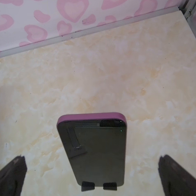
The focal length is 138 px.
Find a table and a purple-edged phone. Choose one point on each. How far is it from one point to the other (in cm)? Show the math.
Table: at (108, 68), depth ≈ 32.2 cm
Purple-edged phone: at (95, 132), depth ≈ 14.2 cm
Offset across the image ≈ 8.9 cm
Depth offset = 32.2 − 14.2 = 18.0 cm
Total distance = √(offset across the image² + depth offset²) = √(8.9² + 18.0²) = 20.1 cm
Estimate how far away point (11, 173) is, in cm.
8.1
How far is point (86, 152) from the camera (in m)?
0.16
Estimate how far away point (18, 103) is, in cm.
32.3
